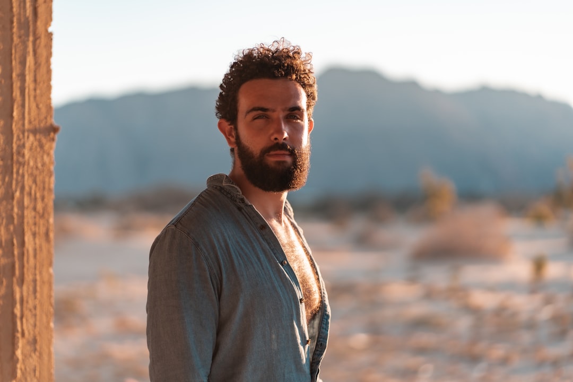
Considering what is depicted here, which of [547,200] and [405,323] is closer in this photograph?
[405,323]

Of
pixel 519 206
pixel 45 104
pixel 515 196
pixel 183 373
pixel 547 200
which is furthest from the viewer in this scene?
pixel 515 196

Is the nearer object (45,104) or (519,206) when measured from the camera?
(45,104)

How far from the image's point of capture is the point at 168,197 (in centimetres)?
3669

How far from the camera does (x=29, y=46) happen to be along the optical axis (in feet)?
6.14

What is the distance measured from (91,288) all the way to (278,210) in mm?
10806

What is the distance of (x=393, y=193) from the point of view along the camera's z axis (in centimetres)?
4547

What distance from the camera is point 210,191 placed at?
6.29 feet

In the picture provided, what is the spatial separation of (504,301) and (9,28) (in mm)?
10142

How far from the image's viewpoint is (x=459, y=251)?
624 inches

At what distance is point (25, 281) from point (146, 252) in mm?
15943

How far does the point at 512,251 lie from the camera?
16.6 metres

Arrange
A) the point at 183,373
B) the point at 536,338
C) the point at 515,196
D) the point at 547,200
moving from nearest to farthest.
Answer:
1. the point at 183,373
2. the point at 536,338
3. the point at 547,200
4. the point at 515,196

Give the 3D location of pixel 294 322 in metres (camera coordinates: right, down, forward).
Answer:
(0.02, 0.37, 1.81)

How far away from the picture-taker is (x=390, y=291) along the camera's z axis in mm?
12141

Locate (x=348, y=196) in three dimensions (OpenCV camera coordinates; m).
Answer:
(4.34, 0.35, 45.19)

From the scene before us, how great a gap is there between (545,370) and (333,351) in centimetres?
250

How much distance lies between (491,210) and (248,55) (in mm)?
15764

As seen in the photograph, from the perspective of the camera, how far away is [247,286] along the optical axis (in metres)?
1.70

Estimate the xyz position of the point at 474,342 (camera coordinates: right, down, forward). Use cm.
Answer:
(247, 199, 846)

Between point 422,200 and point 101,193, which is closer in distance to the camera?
point 422,200

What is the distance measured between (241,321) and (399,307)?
30.7 ft

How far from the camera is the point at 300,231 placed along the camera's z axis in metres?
2.30
